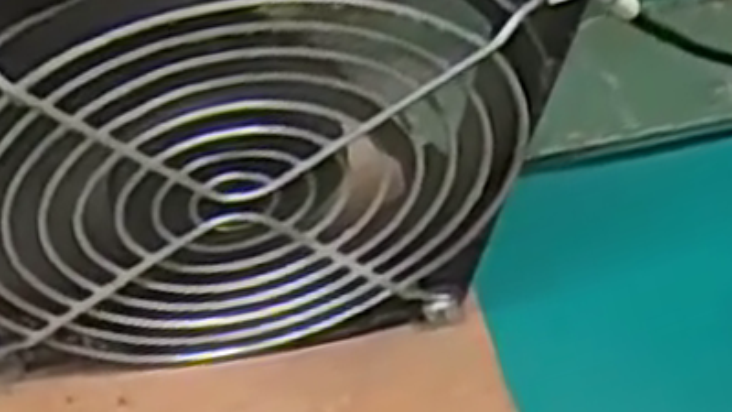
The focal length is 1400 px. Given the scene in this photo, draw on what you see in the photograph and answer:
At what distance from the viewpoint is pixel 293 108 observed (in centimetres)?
25.3

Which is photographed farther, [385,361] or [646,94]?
[646,94]

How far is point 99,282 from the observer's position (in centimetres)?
27.8

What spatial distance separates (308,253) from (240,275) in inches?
0.58

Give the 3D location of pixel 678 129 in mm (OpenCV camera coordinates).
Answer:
(82, -20, 381)

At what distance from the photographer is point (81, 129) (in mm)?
236

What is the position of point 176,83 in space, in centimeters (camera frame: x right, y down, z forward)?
(-3.3, -2.1, 24.1)

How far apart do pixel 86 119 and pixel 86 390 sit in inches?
3.54

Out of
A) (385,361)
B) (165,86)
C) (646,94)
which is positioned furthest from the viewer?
(646,94)

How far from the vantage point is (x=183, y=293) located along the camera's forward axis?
287 mm

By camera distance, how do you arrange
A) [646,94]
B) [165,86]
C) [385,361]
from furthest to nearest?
1. [646,94]
2. [385,361]
3. [165,86]

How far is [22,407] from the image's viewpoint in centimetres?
30.1

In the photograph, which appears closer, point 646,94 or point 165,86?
point 165,86

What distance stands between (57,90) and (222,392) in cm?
10.3

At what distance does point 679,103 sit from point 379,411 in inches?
5.15

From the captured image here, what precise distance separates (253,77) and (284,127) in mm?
13

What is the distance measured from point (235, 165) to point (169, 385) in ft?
0.229

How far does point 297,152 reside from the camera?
0.261 metres

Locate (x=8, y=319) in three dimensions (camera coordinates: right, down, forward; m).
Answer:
(-0.072, 0.023, 0.279)

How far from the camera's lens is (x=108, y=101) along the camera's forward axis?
0.237 m

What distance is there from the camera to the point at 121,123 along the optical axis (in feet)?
0.789

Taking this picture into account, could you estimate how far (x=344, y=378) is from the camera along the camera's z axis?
1.042ft
